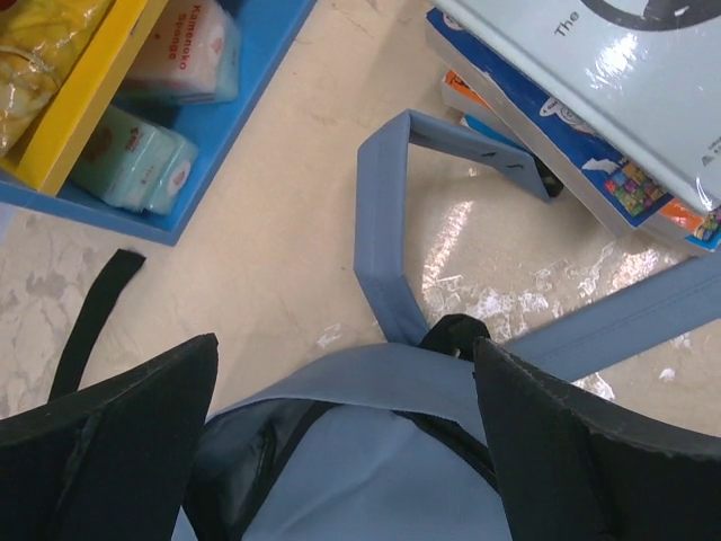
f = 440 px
gap fingertips the black webbing strap at (x=104, y=293): 354 millimetres
fingertips → the top book: 206 millimetres
